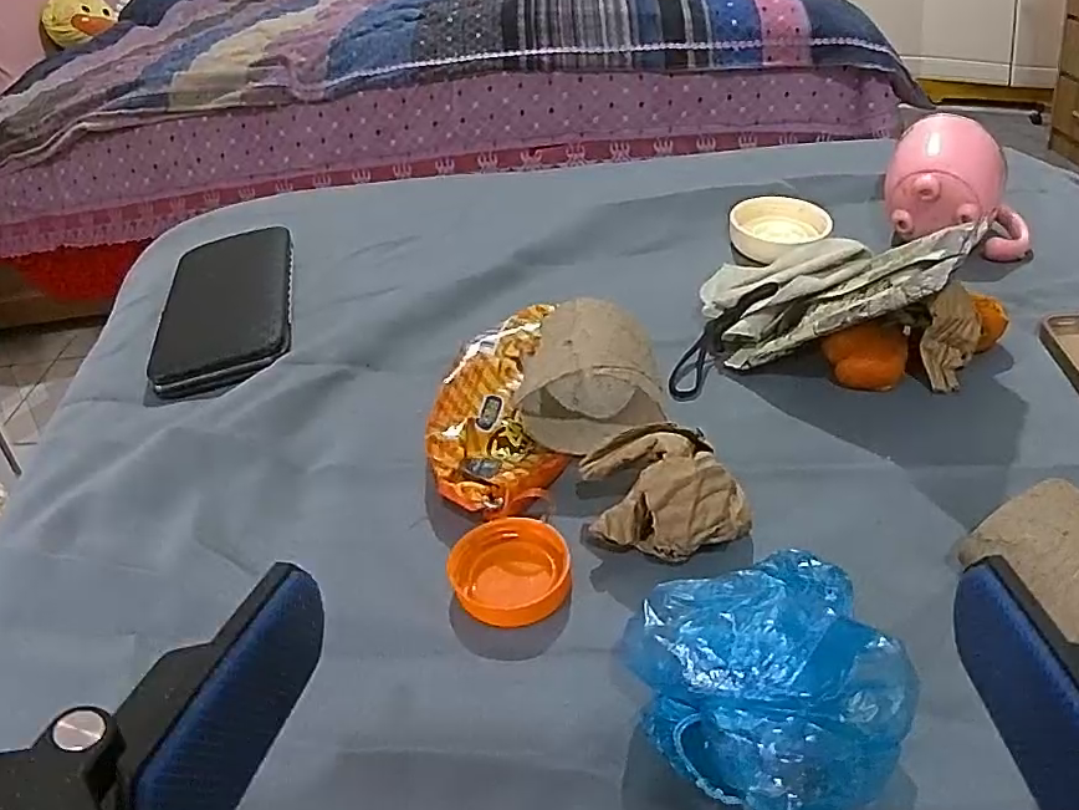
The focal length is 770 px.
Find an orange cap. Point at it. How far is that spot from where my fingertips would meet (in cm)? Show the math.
Where the fingertips would meet: pixel (632, 555), depth ≈ 13.1 cm
Orange cap: pixel (507, 572), depth ≈ 24.7 cm
Ahead = object depth - fingertip depth = 24.7 - 13.1 = 11.6 cm
Right of the fingertips ≈ -4.2 cm
Down from the fingertips ≈ 3.8 cm
Distance = sqrt(ahead^2 + right^2 + down^2) = sqrt(11.6^2 + (-4.2)^2 + 3.8^2) = 12.9 cm
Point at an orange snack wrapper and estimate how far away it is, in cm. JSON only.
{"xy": [486, 429], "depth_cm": 30.0}
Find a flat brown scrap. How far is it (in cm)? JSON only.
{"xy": [1064, 556], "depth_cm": 21.1}
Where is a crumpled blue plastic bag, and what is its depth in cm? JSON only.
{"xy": [772, 703], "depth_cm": 16.4}
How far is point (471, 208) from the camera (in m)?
0.49
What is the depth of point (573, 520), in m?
0.27
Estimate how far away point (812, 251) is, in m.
0.36
